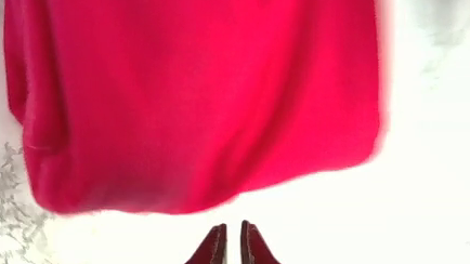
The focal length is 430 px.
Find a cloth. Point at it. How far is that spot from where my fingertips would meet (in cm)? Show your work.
Where the fingertips would meet: at (232, 235), depth ≈ 14.9 cm
Cloth: at (193, 58), depth ≈ 13.8 cm
Forward = object depth - fingertip depth = 13.8 - 14.9 = -1.1 cm
Right of the fingertips ≈ -1.2 cm
Down from the fingertips ≈ -5.9 cm
Straight-line distance = √(forward² + right² + down²) = √((-1.1)² + (-1.2)² + (-5.9)²) = 6.1 cm
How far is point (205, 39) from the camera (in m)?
0.139
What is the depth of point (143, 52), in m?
0.129
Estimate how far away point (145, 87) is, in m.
0.131
